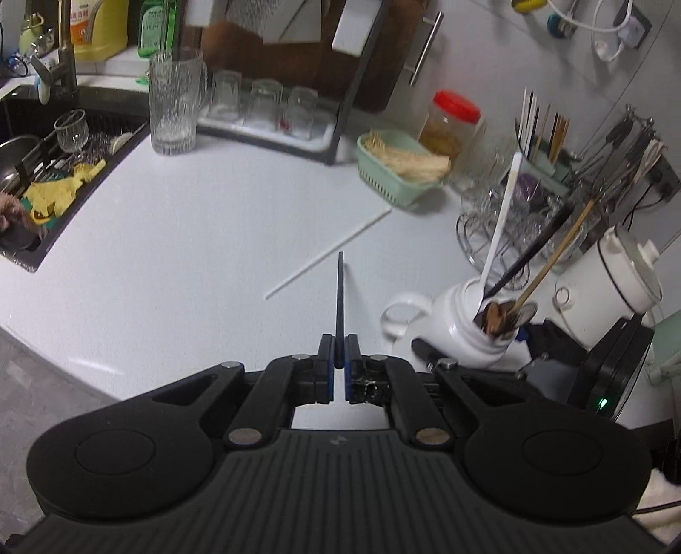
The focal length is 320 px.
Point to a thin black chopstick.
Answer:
[339, 298]

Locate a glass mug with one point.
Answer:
(175, 111)

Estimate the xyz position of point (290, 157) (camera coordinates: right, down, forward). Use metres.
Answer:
(-0.082, -0.183, 0.501)

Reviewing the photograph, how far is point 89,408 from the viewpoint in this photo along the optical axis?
0.701 ft

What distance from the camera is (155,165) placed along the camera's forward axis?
0.41 metres

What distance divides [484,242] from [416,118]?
0.924 feet

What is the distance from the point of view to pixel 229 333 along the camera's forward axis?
1.008 feet

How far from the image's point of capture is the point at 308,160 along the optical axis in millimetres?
507

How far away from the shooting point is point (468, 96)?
1.718 feet

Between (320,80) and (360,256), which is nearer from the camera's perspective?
(360,256)

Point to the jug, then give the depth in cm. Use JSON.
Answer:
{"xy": [460, 328], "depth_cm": 25.2}

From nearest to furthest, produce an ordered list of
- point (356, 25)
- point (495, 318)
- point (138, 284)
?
point (495, 318) < point (138, 284) < point (356, 25)

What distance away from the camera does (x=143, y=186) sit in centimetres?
37.6

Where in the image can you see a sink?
(46,171)

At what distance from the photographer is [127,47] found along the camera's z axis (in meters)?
0.55

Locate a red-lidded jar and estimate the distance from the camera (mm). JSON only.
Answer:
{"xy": [451, 124], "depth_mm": 495}

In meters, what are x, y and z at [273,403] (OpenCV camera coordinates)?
(-0.017, 0.033, 0.074)

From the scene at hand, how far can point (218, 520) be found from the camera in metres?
0.04

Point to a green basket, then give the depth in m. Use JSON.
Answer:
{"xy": [400, 175], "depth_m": 0.480}

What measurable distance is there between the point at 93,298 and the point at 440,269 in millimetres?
453

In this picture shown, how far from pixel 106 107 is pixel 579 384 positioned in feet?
2.64

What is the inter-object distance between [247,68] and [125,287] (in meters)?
0.41

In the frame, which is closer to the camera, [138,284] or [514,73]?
[138,284]
